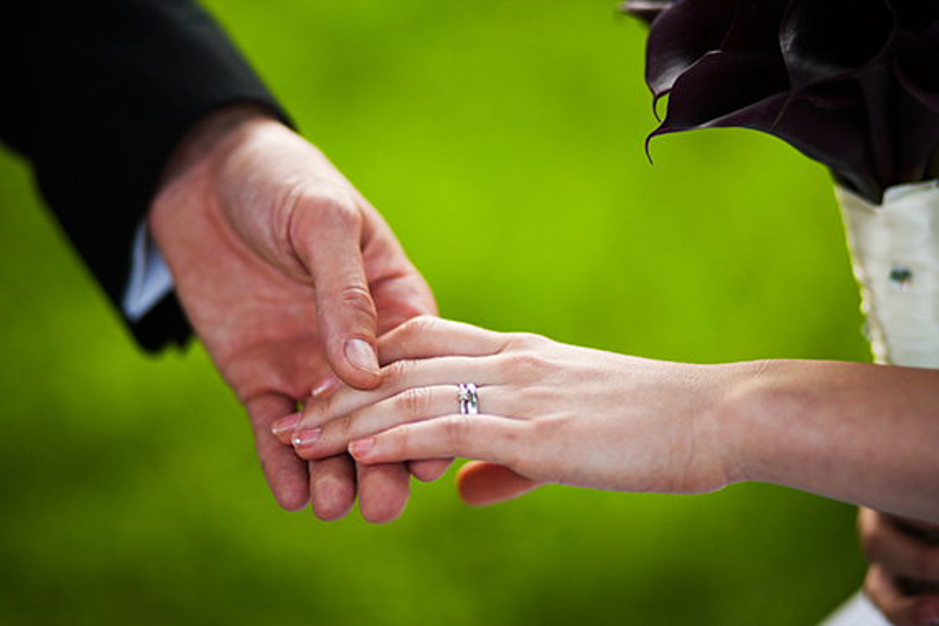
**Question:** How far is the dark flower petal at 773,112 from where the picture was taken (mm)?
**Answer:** 534 mm

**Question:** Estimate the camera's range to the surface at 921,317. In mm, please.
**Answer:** 595 mm

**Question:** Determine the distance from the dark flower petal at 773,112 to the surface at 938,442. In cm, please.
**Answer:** 15.3 cm

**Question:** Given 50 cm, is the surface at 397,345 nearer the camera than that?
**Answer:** no

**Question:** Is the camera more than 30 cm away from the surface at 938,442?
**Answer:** yes

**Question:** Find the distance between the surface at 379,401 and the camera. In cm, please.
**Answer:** 63.0 cm

